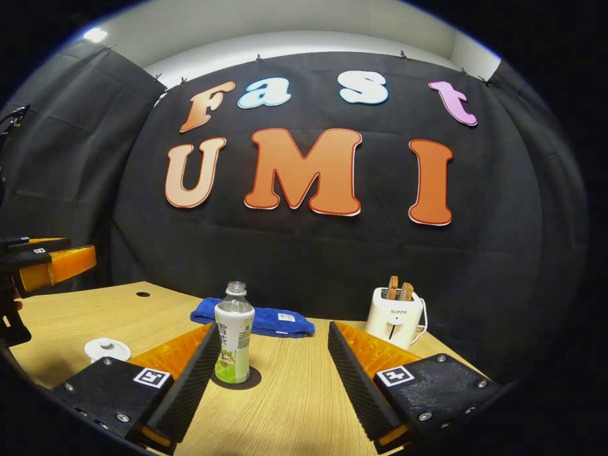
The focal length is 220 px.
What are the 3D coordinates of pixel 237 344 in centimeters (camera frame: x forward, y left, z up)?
(25.0, 9.0, -19.1)

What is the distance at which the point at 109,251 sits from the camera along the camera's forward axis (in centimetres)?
69.2

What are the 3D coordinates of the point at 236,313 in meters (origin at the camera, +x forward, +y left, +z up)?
(0.254, 0.088, -0.132)

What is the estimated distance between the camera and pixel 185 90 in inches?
33.67

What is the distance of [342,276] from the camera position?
0.589 m

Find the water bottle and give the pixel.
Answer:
(234, 334)

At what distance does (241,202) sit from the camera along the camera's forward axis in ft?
2.142

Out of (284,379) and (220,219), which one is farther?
(220,219)

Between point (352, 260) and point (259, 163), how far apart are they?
44.7cm

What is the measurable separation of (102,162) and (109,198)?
0.722 feet

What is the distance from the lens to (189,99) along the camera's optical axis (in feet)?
2.670

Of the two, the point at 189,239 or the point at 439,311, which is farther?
the point at 189,239

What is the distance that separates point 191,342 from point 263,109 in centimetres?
86.6

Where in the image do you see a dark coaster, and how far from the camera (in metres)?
(250,380), 0.271 metres

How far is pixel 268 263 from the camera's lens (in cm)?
63.1

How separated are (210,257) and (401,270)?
0.613m

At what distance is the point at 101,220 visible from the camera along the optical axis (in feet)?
2.130

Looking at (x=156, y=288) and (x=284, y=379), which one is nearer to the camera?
(x=284, y=379)

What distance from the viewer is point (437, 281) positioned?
0.519m
